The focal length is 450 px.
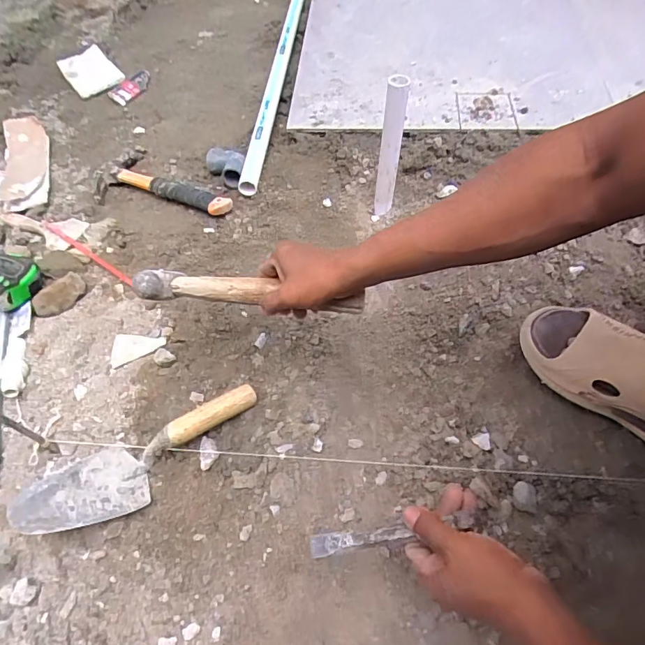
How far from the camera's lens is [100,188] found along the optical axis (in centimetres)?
80.4

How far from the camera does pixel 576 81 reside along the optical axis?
2.747 feet

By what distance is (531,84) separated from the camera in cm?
85.3

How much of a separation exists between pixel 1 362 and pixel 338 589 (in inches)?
20.79

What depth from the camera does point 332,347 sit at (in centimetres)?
64.1

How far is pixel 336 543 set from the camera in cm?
44.4

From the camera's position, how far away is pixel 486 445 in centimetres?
53.6

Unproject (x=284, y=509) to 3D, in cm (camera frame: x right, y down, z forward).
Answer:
(-4.5, 22.0, 52.8)

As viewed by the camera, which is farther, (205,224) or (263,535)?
(205,224)

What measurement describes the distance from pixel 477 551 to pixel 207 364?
416 millimetres

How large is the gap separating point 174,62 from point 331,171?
51.6 centimetres

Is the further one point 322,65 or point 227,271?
point 322,65

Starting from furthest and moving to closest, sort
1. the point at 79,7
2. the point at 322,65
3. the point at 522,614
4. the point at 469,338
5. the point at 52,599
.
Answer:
the point at 79,7 > the point at 322,65 > the point at 469,338 > the point at 52,599 > the point at 522,614

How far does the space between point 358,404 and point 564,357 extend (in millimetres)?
264

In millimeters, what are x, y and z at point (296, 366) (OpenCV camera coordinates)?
(-37, 61, 630)

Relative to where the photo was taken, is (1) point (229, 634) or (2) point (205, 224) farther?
(2) point (205, 224)

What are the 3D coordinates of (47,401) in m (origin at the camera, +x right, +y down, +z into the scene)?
(-0.363, 0.105, 0.591)

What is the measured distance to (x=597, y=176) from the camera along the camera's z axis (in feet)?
1.141

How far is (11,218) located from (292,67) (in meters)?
0.668

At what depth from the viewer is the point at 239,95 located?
959 mm

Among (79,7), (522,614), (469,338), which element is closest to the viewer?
(522,614)

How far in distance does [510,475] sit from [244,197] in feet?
1.928

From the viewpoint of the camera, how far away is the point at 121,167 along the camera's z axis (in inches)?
32.29
